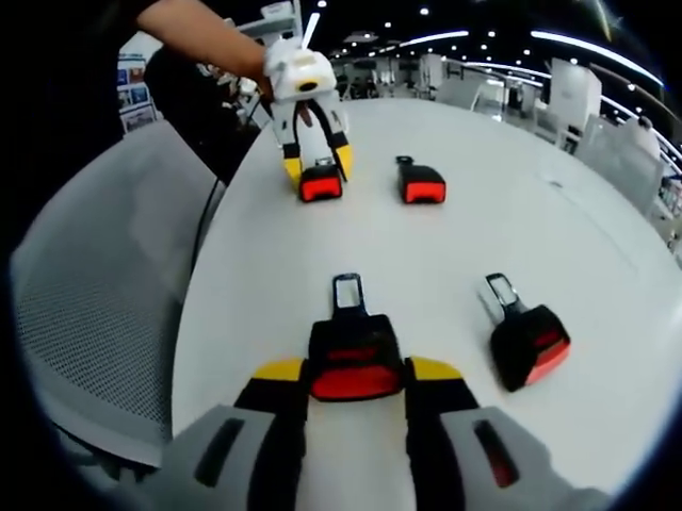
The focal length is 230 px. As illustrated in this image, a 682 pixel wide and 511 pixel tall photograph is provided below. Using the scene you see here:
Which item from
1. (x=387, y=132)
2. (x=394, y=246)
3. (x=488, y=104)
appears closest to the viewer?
(x=394, y=246)

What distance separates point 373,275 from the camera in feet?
0.575

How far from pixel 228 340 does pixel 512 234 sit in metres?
0.282

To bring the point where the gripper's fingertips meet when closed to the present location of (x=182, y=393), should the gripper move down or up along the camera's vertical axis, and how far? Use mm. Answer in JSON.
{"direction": "down", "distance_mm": 35}

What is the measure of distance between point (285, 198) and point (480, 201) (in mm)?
252

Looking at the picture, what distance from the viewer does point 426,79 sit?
388.8 cm

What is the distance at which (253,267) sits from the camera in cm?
19.4

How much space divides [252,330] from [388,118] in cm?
76.2

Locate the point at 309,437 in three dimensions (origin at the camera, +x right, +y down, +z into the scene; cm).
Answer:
(-2.2, 9.8, 9.5)

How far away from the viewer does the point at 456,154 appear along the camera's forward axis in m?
0.366

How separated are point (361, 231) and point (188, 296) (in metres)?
0.183

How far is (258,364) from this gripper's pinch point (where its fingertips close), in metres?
0.064

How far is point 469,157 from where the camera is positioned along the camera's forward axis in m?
0.359

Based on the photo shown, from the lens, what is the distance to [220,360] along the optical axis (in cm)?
13.0

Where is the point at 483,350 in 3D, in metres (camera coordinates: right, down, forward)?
(0.088, 0.059, 0.119)

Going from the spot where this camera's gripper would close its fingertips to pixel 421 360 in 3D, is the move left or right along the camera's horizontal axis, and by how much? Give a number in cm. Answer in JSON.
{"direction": "right", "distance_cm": 3.2}

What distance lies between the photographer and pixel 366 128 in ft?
1.790

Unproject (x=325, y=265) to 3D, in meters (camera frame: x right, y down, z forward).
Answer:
(-0.020, 0.005, 0.187)

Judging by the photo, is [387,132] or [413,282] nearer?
[413,282]

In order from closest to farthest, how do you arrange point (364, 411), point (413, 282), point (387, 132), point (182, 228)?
1. point (364, 411)
2. point (413, 282)
3. point (182, 228)
4. point (387, 132)

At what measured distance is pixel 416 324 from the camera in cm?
14.1

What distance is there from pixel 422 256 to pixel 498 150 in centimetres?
44.8

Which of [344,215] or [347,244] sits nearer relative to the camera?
[347,244]

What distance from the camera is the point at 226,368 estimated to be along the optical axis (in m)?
0.125

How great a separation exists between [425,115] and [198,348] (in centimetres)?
96.1

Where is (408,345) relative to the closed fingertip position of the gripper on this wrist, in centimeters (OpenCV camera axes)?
(3.3, -0.8, 0.6)
